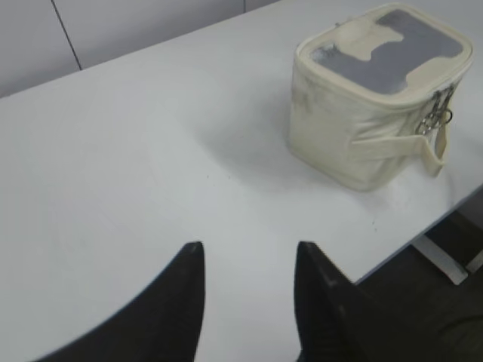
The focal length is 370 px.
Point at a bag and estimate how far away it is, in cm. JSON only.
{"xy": [363, 113], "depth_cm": 36.7}
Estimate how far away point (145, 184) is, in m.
0.473
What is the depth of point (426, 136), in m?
0.419
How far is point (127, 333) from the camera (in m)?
0.070
